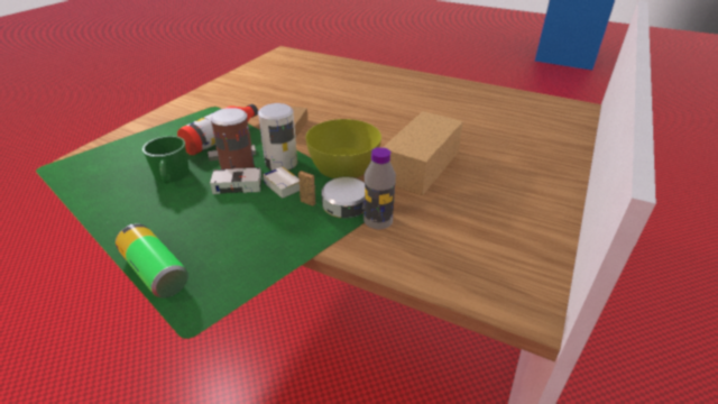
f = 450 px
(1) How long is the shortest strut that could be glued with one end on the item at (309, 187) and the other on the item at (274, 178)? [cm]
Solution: Approximately 2.7 cm.
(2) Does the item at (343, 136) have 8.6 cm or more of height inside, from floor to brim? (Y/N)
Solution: N.
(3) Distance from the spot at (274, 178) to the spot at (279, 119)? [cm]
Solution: Approximately 11.1 cm.
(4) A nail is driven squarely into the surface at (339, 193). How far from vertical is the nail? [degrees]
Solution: Approximately 0 deg.
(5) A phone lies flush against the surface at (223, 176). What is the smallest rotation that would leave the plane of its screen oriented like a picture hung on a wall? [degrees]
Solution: Approximately 89 deg.
